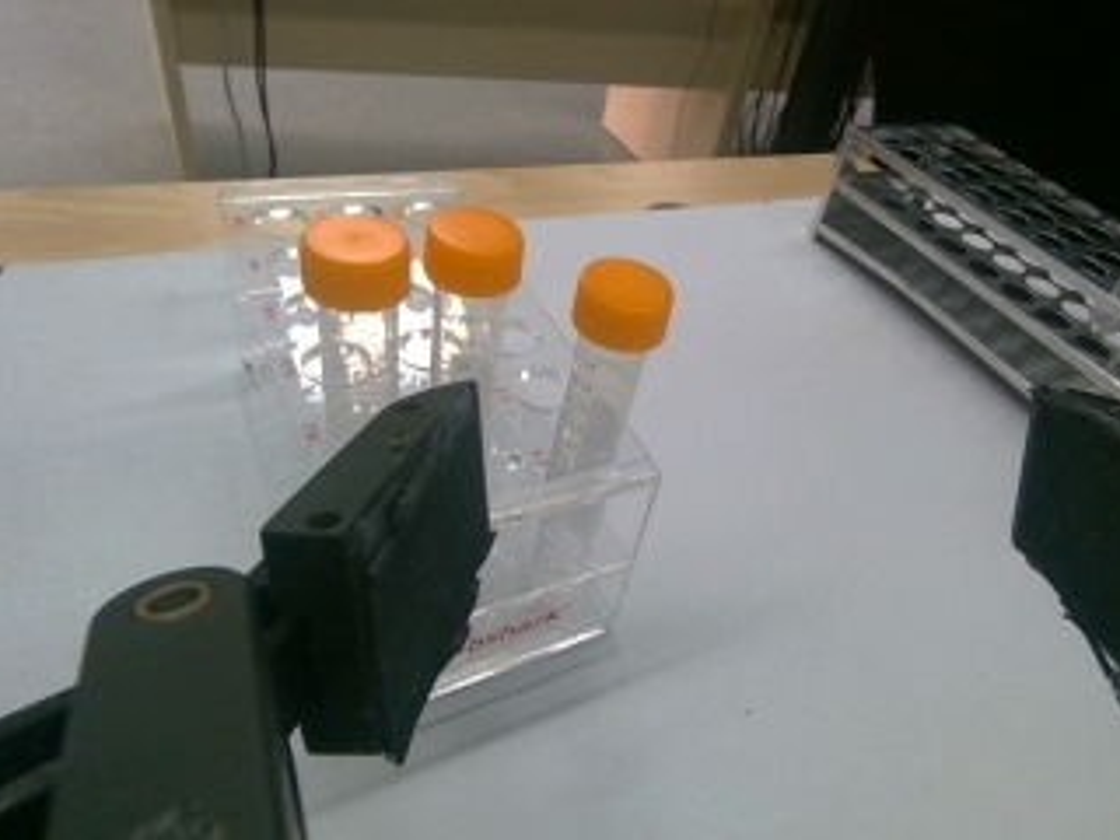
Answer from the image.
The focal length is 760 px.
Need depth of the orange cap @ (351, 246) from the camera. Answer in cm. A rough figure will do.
15
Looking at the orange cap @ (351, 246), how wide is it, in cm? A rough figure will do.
2
